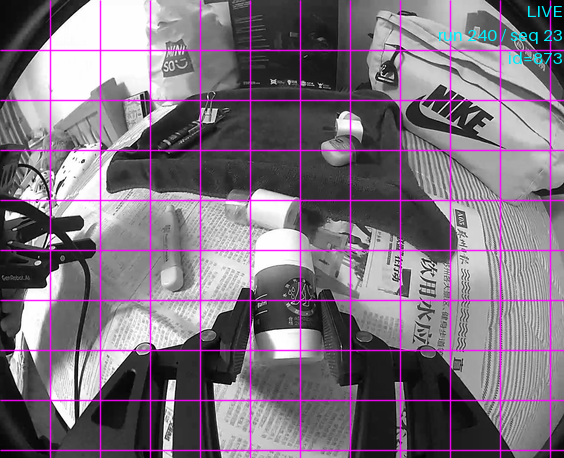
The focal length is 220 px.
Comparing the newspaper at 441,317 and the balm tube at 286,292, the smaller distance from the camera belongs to the balm tube.
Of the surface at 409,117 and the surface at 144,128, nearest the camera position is the surface at 409,117.
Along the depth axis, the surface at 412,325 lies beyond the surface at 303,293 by 2.3 centimetres.
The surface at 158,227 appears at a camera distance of 18.1 centimetres.
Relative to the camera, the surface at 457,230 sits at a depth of 15.1 centimetres.
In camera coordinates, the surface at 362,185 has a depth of 14.3 centimetres.
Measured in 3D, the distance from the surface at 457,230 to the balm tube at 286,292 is 16.6 centimetres.
